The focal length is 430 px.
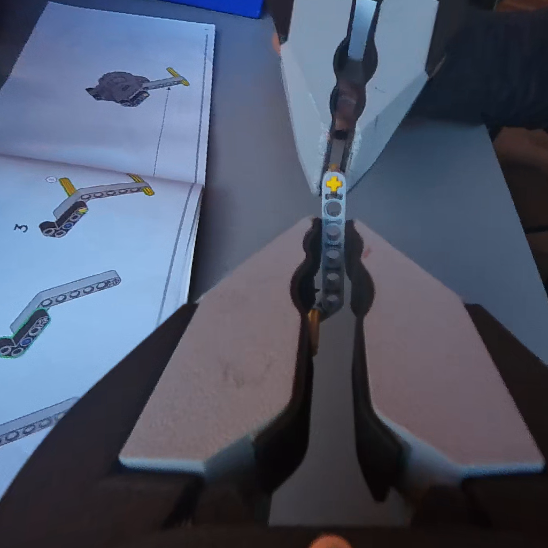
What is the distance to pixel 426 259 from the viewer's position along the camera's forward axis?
0.264m

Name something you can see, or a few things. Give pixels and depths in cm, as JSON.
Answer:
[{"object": "grey holed beam", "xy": [333, 239], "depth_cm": 13.6}]

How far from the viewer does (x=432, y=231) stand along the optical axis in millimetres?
279

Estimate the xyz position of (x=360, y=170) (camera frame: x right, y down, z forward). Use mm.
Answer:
(35, -40, 162)

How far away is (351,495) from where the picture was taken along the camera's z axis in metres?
0.184

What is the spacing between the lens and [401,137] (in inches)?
13.15

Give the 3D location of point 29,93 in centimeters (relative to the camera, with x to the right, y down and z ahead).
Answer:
(-15.2, -11.7, 30.1)

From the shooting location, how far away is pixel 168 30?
366 millimetres

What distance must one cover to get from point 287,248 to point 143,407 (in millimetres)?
54

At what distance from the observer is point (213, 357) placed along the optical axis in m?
0.085

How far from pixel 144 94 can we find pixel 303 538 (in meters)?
0.322

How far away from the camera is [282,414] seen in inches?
2.84

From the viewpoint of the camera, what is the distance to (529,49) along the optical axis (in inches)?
12.89
